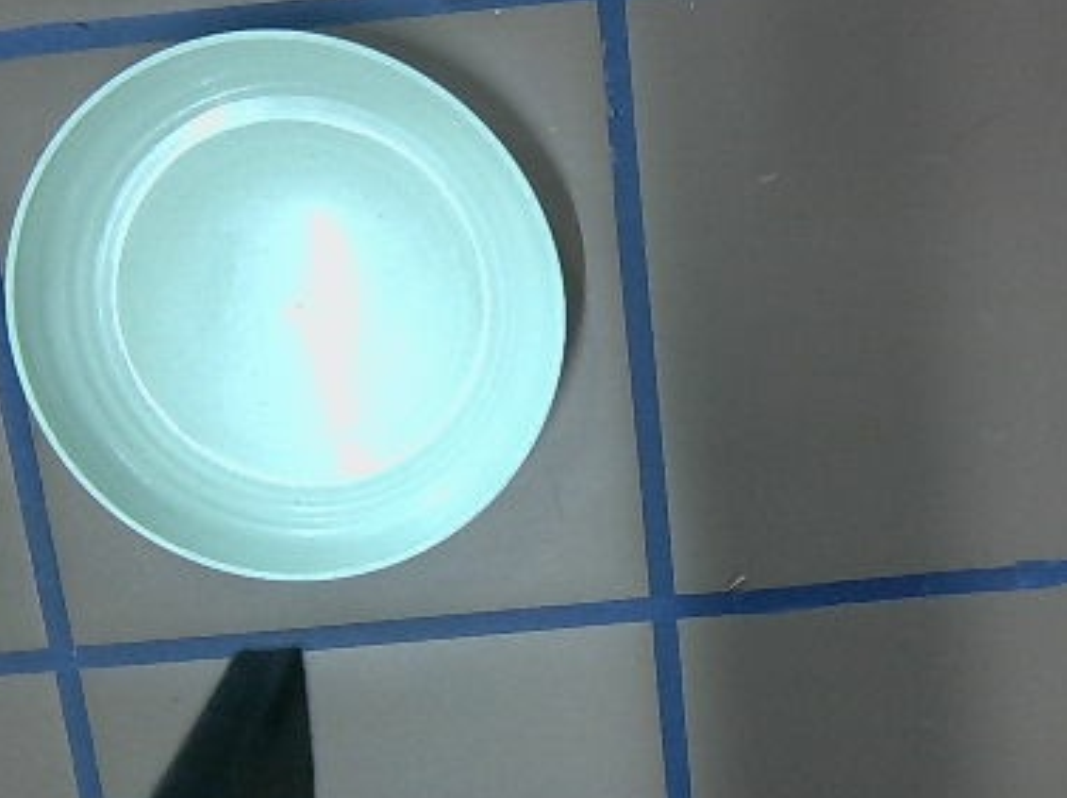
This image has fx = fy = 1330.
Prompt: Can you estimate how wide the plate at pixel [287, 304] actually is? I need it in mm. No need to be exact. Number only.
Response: 197

